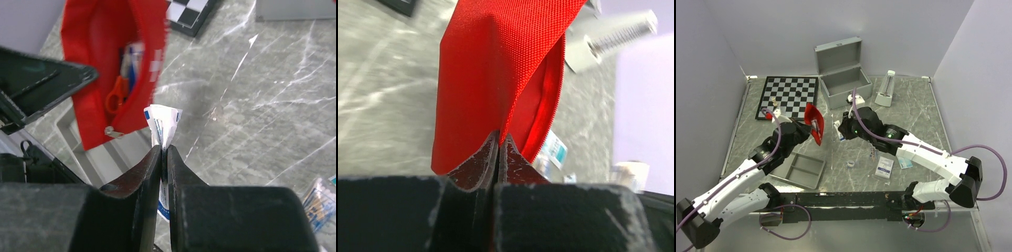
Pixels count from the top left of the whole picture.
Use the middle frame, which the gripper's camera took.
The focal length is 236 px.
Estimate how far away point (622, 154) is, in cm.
77.9
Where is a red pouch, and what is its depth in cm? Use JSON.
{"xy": [489, 72], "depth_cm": 14.1}
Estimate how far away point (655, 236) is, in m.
0.186
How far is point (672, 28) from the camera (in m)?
0.755
